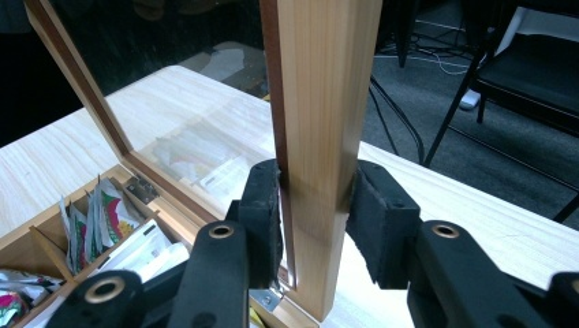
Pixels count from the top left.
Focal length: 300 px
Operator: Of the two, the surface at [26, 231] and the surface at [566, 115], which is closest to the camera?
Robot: The surface at [26, 231].
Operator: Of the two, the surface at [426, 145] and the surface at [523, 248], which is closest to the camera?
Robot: The surface at [523, 248].
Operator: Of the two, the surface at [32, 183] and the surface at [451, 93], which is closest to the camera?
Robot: The surface at [32, 183].
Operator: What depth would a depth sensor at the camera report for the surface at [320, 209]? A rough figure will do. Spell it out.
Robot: Ten centimetres.
